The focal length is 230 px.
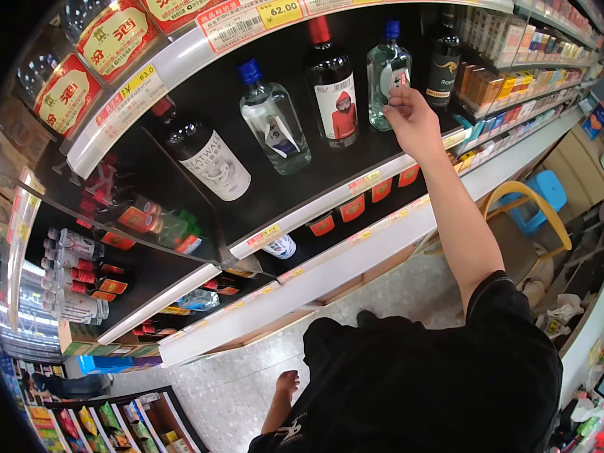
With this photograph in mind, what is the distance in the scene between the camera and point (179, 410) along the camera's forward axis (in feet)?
4.16

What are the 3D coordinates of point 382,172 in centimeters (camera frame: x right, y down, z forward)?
(14.2, -9.8, 39.0)

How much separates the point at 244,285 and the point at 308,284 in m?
0.20

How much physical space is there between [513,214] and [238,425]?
244.0 cm

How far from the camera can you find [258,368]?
135.0 cm

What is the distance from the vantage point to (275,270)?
2.231 ft

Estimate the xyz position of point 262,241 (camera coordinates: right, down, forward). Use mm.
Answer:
(-71, 27, 413)

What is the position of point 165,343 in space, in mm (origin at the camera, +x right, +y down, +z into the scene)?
(-538, 431, 685)

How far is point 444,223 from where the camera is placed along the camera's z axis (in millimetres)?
313

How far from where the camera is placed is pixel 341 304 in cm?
139.3

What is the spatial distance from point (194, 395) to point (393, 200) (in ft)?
6.50

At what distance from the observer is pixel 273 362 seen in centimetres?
132.7

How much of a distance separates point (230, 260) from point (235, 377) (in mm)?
1334

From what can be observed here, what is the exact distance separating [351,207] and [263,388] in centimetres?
132.3

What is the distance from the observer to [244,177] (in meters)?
0.40

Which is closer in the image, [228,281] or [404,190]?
[228,281]

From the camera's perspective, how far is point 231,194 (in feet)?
1.30

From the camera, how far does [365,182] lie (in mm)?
396

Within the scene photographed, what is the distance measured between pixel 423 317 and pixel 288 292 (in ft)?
3.30
